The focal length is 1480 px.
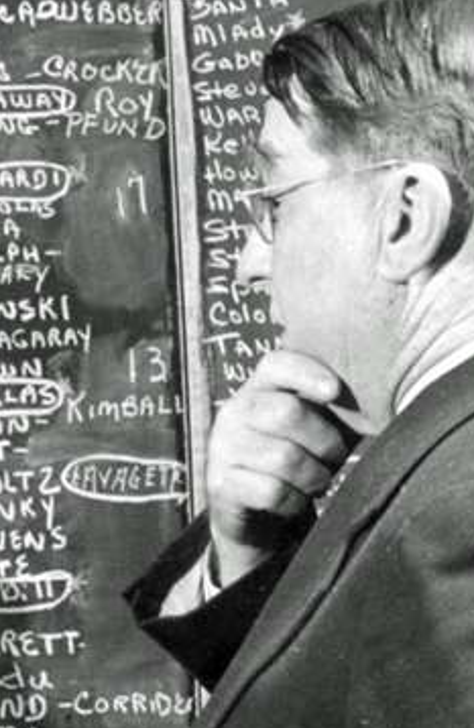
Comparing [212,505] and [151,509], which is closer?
[212,505]

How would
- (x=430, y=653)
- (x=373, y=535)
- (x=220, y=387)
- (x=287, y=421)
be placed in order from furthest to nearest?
(x=220, y=387)
(x=287, y=421)
(x=373, y=535)
(x=430, y=653)

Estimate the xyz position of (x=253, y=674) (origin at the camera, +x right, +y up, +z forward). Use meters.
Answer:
(0.01, -0.27, 1.28)

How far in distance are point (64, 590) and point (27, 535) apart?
0.12 meters

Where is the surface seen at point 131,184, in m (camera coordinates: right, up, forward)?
(-0.19, 0.32, 2.65)

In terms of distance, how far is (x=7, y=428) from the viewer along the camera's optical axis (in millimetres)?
2657

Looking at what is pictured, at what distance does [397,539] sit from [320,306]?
0.44 metres

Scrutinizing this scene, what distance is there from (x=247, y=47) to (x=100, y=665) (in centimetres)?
113

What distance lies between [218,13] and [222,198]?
1.08 feet

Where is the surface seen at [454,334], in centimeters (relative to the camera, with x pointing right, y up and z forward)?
(20, 3, 133)

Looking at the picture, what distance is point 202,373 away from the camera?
105 inches

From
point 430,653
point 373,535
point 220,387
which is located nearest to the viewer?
point 430,653

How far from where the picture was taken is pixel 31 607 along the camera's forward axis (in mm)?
2663

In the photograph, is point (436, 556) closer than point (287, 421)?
Yes

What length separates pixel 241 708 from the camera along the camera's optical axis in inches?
50.5

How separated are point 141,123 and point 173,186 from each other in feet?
0.42

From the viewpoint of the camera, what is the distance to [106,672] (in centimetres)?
266

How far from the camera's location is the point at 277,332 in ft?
8.67

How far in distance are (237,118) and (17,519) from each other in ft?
2.66

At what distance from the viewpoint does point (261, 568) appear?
5.59 ft

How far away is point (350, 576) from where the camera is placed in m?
1.21

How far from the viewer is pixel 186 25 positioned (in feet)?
8.71

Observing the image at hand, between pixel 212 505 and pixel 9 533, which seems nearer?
pixel 212 505
